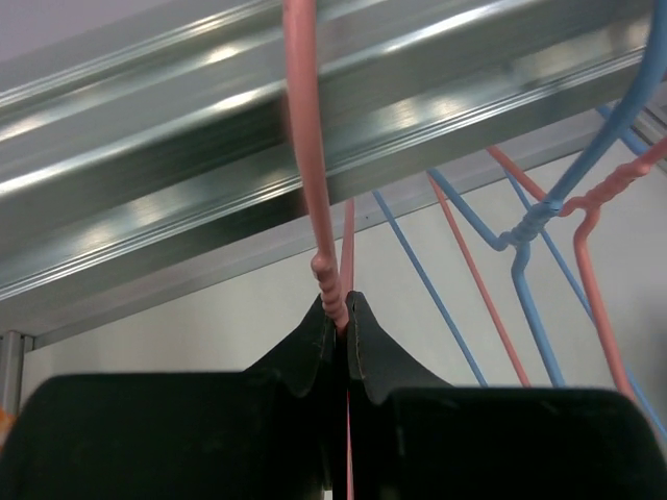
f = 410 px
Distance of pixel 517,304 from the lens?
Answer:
around 52.9 centimetres
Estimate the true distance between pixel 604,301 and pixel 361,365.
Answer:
around 54.5 centimetres
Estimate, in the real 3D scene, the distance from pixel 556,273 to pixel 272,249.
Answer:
around 40.5 centimetres
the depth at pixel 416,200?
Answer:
around 63.5 centimetres
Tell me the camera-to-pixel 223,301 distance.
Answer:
around 60.2 centimetres
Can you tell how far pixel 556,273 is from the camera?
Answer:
around 54.1 centimetres
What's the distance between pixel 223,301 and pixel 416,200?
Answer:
around 33.1 centimetres
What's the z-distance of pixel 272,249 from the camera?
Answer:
around 63.3 centimetres
